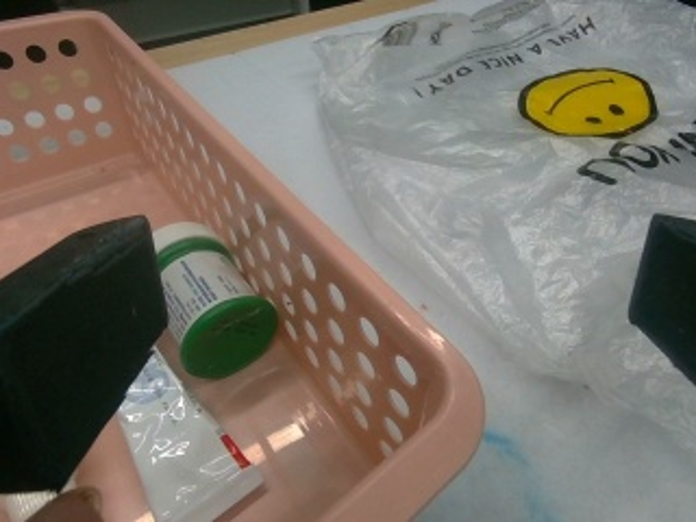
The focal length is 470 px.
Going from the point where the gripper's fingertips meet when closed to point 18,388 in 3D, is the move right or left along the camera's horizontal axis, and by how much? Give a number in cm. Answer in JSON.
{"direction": "left", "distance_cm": 4.8}

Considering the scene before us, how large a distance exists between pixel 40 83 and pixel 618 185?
1.060ft

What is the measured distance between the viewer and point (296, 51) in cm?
42.1

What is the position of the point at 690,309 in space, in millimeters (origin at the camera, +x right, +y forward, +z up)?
(52, 69, -7)

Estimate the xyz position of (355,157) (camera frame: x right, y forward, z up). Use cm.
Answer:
(0.5, 30.2, 6.6)

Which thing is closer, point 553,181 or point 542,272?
point 542,272

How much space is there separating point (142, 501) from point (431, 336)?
12.1 centimetres

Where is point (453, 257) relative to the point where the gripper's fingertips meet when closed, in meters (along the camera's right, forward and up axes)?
(0.043, 0.132, -0.003)

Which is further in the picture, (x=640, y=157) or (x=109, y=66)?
(x=640, y=157)

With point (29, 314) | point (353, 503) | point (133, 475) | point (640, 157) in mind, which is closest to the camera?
point (29, 314)

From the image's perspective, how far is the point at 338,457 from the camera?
0.555 ft

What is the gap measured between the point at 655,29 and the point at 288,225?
0.443 m

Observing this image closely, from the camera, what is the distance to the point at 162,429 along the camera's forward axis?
16.8 cm

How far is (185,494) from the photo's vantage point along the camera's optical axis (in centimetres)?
15.6

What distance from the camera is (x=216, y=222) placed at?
0.211 meters

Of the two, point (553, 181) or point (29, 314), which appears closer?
point (29, 314)

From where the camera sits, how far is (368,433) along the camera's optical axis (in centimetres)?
15.7

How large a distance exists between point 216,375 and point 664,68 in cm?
41.5

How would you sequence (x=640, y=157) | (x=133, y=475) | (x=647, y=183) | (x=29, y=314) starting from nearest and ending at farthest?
(x=29, y=314)
(x=133, y=475)
(x=647, y=183)
(x=640, y=157)

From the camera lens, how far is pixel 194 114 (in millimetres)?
181

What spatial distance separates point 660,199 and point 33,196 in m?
0.353

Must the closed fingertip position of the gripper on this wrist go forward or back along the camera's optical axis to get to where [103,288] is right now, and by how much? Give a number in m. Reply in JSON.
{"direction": "back", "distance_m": 0.038}

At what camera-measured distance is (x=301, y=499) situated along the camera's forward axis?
0.160 m

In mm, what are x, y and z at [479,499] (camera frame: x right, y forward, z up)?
(45, 159, -82)

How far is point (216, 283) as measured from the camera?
180mm

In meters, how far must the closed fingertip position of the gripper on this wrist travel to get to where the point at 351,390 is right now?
0.068

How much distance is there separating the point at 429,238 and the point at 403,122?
0.113m
